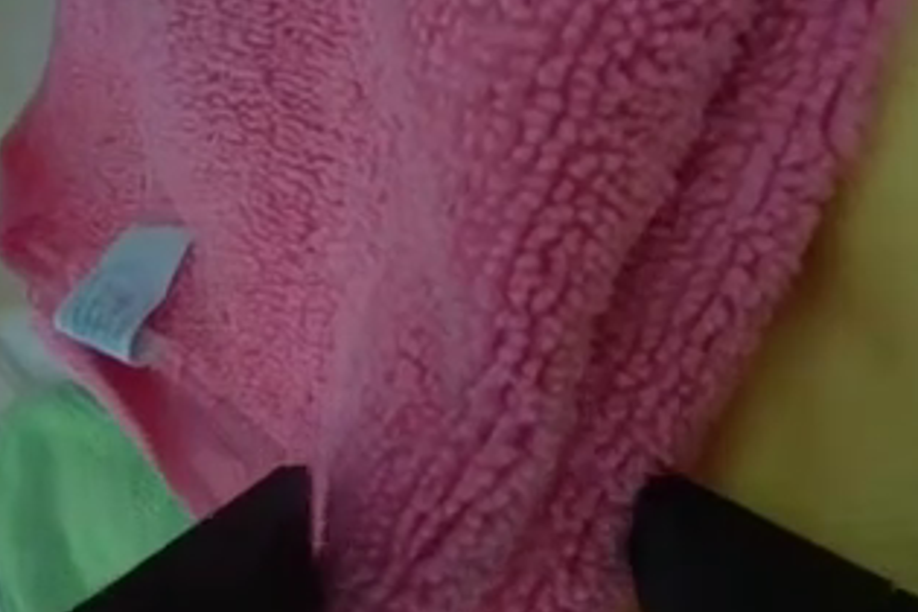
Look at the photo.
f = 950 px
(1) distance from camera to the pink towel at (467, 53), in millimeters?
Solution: Around 90 mm
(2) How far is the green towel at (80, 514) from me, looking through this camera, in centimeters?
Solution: Around 27.3 cm
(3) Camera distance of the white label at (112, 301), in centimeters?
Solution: Around 16.4 cm
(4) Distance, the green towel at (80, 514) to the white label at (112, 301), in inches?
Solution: Around 5.1 in
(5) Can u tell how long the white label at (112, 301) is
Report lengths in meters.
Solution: Around 0.023 m
